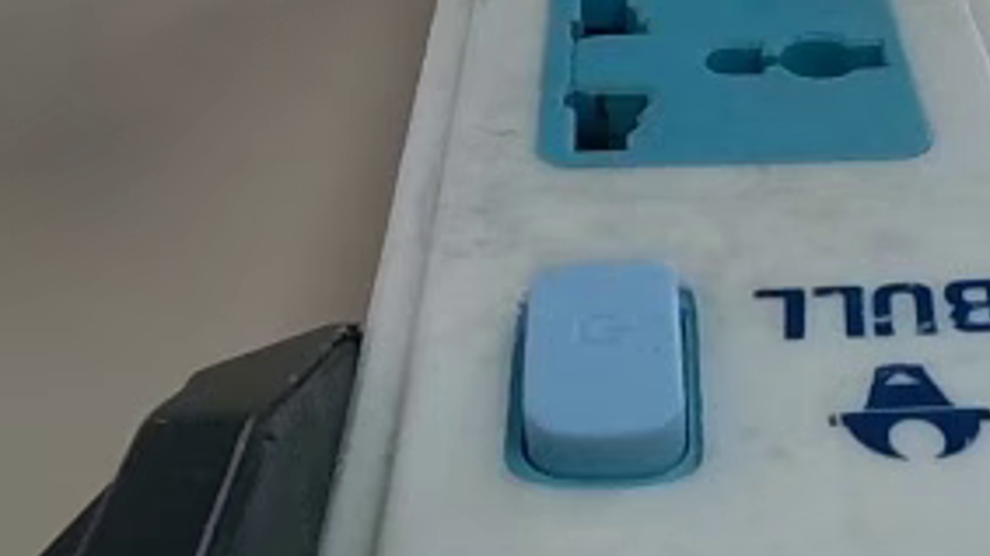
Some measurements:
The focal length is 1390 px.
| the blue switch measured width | 0.01 m |
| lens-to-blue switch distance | 0.09 m |
